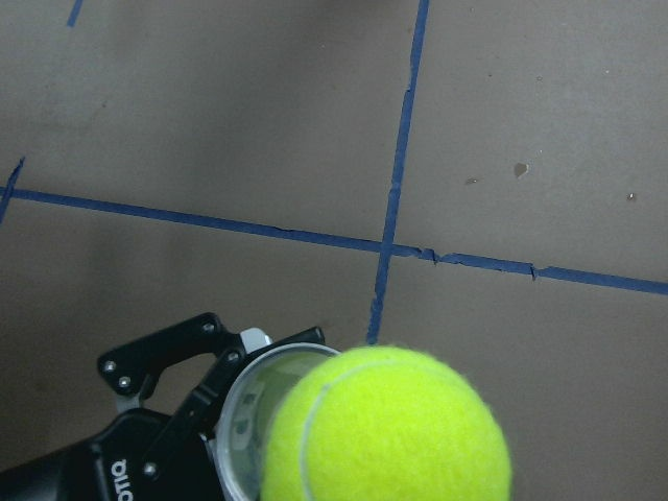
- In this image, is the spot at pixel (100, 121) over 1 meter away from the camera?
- No
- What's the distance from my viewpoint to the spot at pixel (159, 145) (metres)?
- 0.493 meters
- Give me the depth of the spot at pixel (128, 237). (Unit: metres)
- 0.470 meters
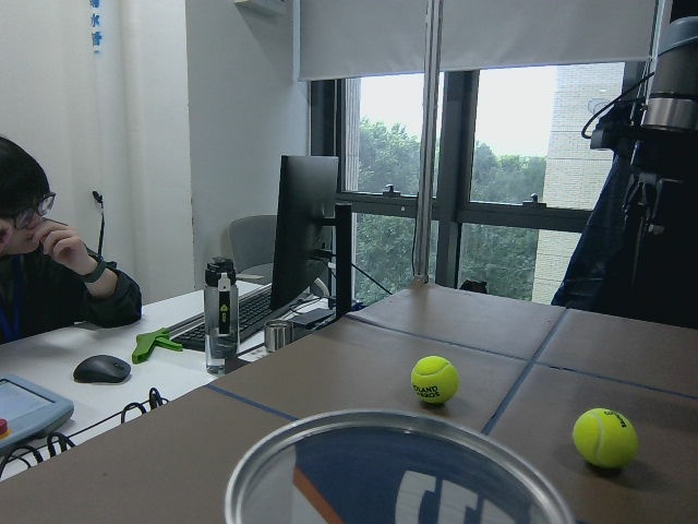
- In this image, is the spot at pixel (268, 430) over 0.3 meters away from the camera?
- Yes
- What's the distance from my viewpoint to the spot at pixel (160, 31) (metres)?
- 2.218 meters
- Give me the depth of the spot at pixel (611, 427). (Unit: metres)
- 0.575 meters
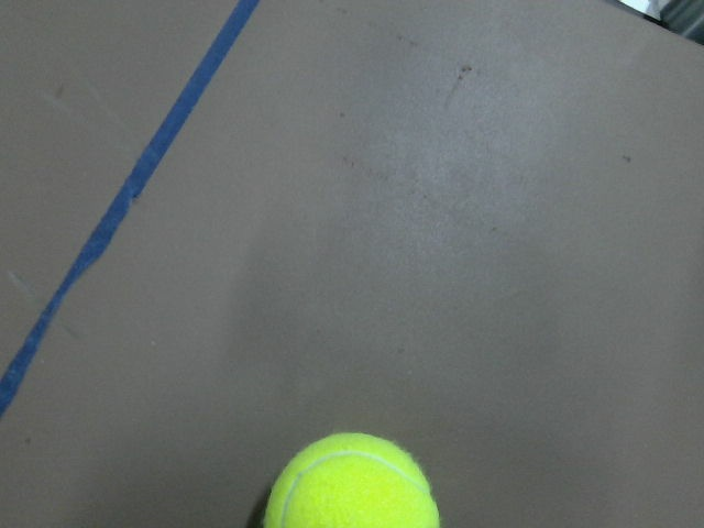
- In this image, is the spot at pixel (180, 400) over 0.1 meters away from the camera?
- Yes
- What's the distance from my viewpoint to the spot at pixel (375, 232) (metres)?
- 0.262 meters
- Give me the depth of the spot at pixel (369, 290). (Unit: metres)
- 0.256 meters
